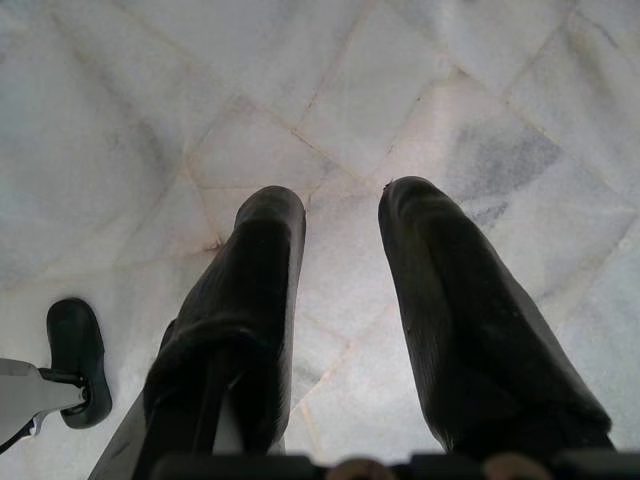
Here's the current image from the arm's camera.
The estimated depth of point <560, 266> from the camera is 69 centimetres.
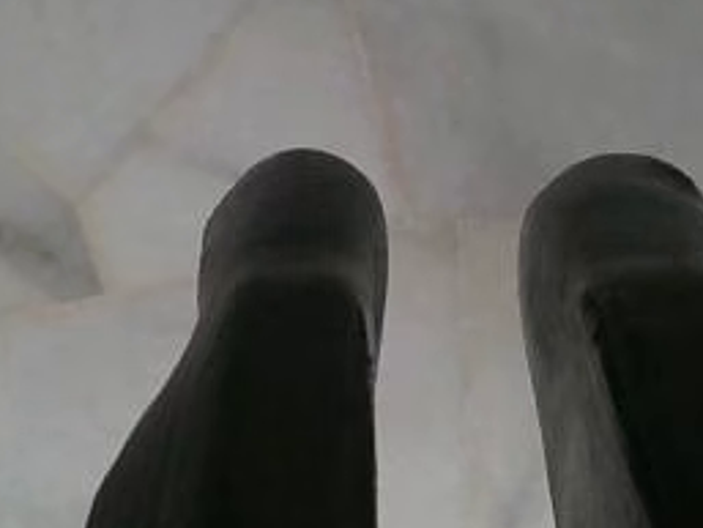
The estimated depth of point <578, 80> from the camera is 60 centimetres.
